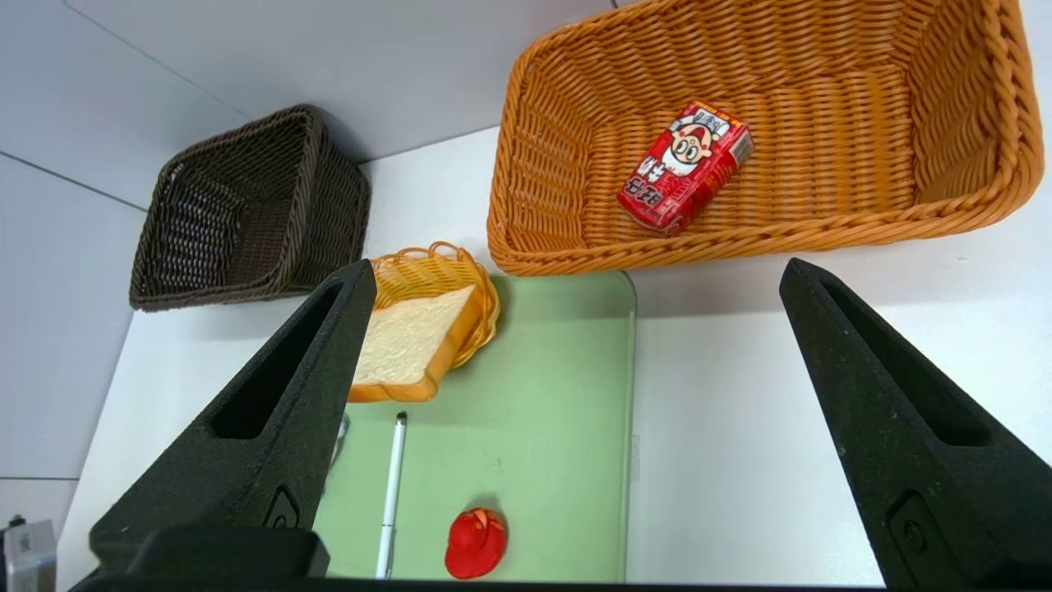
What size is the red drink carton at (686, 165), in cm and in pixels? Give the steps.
Real size ≈ 9.1 cm
Edges: (637, 221), (731, 115)
Apparent size = √((731 - 637)² + (221 - 115)²) = 142 px
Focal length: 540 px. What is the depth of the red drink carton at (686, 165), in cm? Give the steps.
Depth = focal length · real size / apparent size = 540 · 9.1 / 142 = 34.6 cm
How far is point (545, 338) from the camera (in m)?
0.42
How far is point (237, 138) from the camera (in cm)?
57.4
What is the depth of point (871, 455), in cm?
8.4
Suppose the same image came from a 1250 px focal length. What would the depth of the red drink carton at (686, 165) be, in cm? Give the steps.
Depth = focal length · real size / apparent size = 1250 · 9.1 / 142 = 80.1 cm
